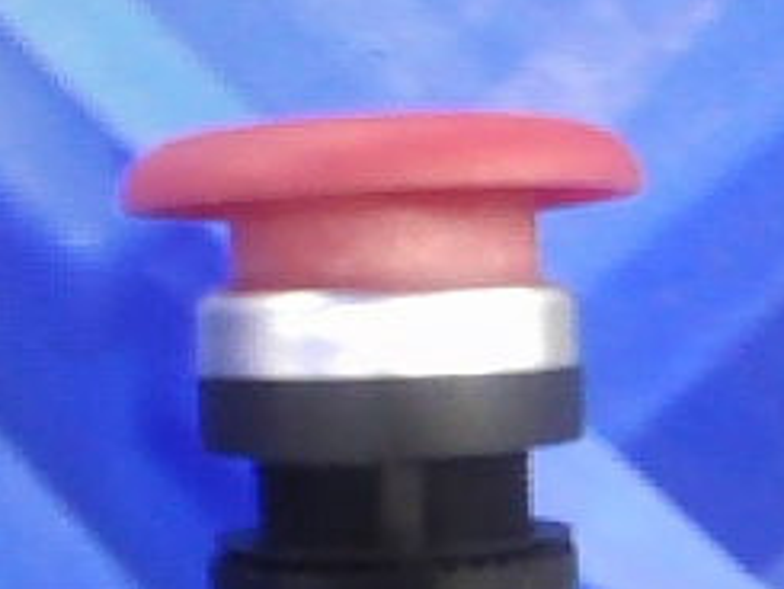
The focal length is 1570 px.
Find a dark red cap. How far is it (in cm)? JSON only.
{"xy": [417, 200], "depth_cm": 10.7}
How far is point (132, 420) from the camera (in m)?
0.26
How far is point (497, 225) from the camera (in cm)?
11.0
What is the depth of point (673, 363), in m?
0.43
